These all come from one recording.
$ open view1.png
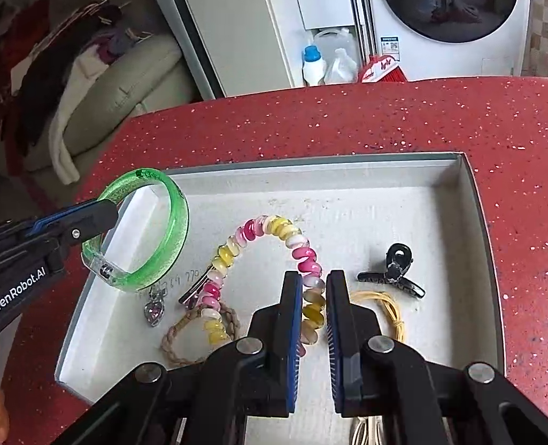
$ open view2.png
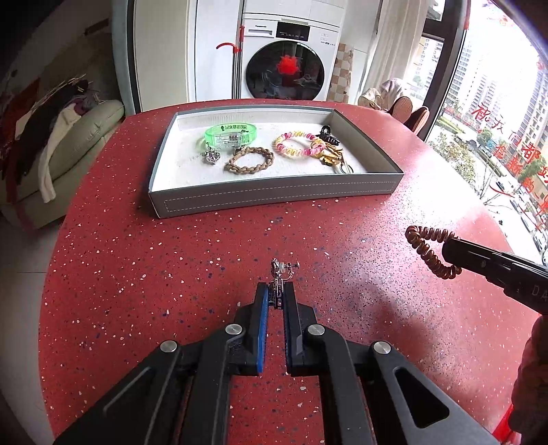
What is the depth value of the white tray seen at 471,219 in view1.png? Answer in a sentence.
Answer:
The white tray seen at 471,219 in view1.png appears at a camera distance of 18.9 cm.
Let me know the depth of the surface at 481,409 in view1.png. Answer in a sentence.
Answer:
In camera coordinates, the surface at 481,409 in view1.png has a depth of 4.9 cm.
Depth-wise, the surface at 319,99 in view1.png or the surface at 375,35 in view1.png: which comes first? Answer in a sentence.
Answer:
Comparing the surface at 319,99 in view1.png with the surface at 375,35 in view1.png, the nearer to the camera is the surface at 319,99 in view1.png.
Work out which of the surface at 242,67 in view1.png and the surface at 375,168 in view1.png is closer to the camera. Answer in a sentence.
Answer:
Out of the surface at 242,67 in view1.png and the surface at 375,168 in view1.png, closest to the camera is the surface at 375,168 in view1.png.
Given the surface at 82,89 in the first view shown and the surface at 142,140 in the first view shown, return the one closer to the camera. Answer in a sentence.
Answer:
Of the surface at 82,89 in the first view shown and the surface at 142,140 in the first view shown, the camera is closer to the surface at 142,140 in the first view shown.
